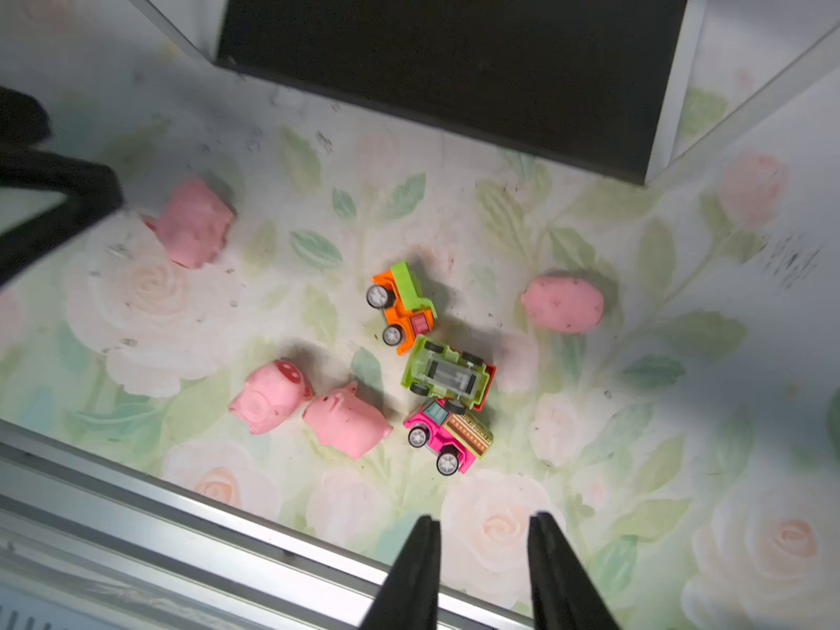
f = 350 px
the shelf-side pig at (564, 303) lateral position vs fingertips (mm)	right 52
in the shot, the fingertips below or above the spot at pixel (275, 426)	below
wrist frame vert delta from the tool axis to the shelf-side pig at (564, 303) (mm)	up 5
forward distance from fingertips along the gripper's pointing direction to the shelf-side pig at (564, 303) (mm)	132
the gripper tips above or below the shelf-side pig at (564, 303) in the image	below
